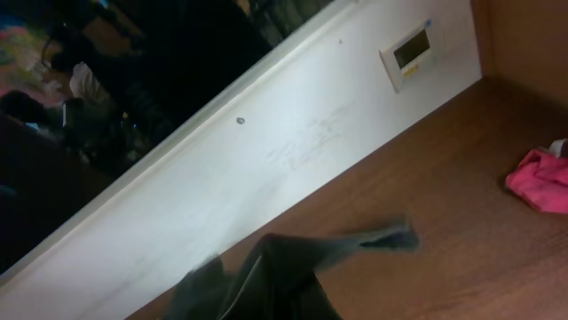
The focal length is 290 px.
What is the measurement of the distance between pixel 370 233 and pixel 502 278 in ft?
0.830

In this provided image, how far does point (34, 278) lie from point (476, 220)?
1.121 meters

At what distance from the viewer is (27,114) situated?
2048mm

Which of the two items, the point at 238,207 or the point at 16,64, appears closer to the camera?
the point at 238,207

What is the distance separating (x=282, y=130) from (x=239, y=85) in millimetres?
150

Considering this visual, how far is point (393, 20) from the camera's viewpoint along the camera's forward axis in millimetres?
607

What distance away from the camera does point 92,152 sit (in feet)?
7.395

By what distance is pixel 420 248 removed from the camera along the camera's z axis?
0.599 meters

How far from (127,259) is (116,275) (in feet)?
0.272

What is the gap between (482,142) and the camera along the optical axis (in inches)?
25.88

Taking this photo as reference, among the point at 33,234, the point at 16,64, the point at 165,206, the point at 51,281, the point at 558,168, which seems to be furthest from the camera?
the point at 16,64

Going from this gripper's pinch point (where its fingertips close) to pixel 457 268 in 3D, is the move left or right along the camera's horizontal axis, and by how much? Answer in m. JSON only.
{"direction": "right", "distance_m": 0.334}

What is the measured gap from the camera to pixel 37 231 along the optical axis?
1.135 meters

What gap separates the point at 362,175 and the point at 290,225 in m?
0.248

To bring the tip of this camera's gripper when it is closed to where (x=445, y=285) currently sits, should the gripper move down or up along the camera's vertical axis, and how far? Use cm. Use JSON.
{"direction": "down", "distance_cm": 20.3}

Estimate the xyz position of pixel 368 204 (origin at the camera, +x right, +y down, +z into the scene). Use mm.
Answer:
(221, 116, 728)

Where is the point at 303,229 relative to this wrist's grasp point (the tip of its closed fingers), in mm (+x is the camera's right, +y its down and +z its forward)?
(60, 160, 704)

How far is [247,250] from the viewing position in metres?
0.870

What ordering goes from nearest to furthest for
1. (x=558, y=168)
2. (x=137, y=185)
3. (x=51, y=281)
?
(x=558, y=168), (x=137, y=185), (x=51, y=281)

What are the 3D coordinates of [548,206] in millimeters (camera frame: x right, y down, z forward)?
(467, 83, 500)

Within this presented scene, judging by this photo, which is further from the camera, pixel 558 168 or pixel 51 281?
pixel 51 281

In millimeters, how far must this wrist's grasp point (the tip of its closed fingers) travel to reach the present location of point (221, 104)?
583

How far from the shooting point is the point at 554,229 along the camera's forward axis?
1.627 feet

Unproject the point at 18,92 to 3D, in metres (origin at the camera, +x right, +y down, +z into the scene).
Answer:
(-1.881, -0.473, 2.038)

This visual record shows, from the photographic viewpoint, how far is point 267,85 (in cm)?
62.5

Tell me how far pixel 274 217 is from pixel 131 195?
401 mm

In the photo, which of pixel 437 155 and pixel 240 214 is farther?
pixel 240 214
